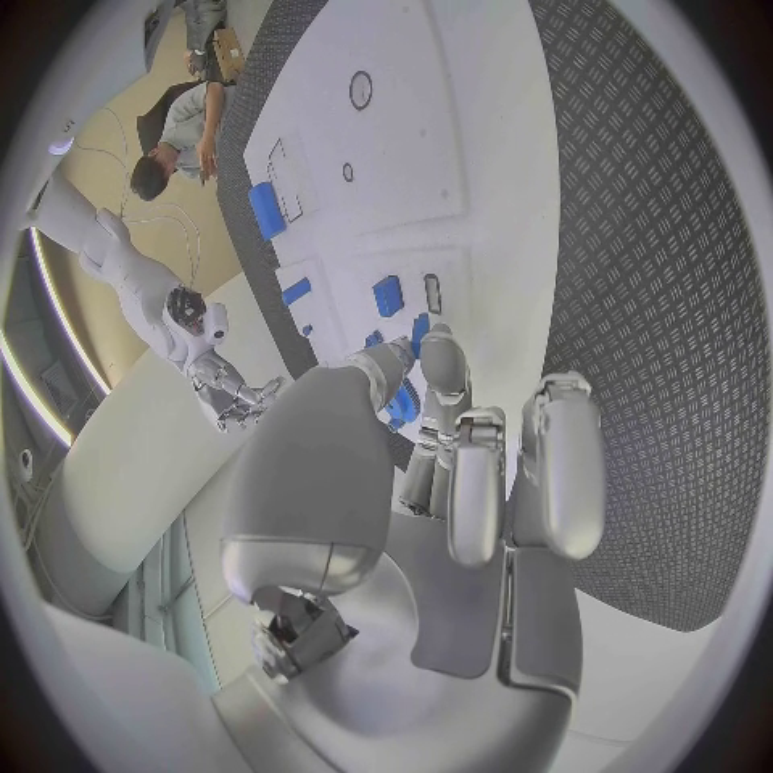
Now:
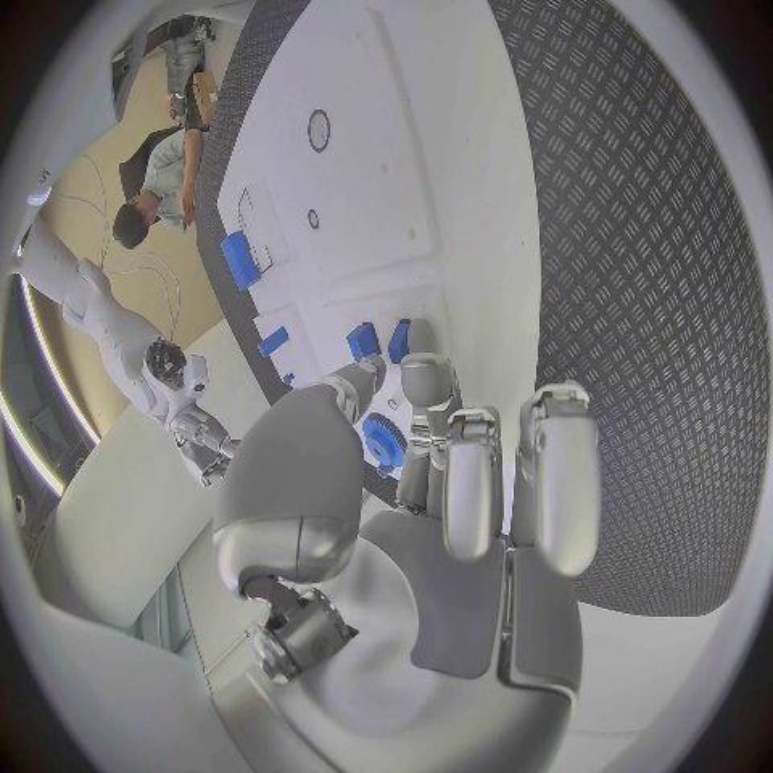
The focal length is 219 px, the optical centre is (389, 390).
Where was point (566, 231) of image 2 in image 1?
[583, 211]
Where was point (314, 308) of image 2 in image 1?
[340, 259]
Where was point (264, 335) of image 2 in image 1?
[285, 286]
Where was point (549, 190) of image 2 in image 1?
[571, 173]
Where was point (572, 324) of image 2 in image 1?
[584, 297]
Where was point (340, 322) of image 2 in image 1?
[366, 275]
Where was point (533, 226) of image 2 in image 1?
[555, 201]
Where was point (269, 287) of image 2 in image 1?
[295, 238]
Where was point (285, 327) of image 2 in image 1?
[308, 278]
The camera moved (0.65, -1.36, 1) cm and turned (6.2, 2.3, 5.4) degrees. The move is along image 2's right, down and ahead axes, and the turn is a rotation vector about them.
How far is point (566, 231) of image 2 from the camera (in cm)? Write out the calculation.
Match in image 1: (583, 211)
Lens distortion: too large to triangulate
Estimated depth: about 6.8 cm
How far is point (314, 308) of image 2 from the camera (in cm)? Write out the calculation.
Match in image 1: (340, 259)
Lens distortion: too large to triangulate
Estimated depth: about 20.1 cm
